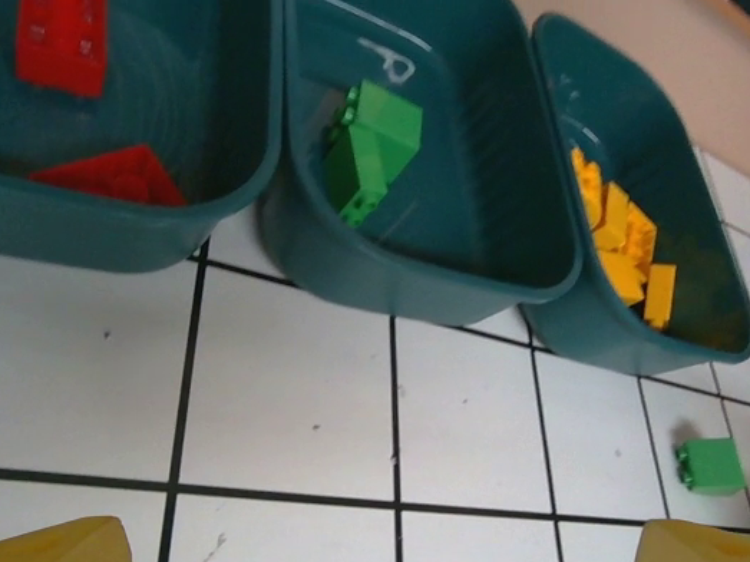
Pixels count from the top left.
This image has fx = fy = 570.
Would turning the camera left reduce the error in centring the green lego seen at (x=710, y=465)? no
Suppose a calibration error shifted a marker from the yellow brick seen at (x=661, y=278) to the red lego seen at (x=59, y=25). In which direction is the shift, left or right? left
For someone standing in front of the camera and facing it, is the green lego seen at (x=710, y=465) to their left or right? left
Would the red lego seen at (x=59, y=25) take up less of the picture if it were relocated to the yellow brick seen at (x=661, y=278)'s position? yes
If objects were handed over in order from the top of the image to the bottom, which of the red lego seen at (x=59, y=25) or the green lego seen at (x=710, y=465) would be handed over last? the green lego
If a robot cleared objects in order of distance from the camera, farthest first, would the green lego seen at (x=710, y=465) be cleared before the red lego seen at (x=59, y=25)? yes
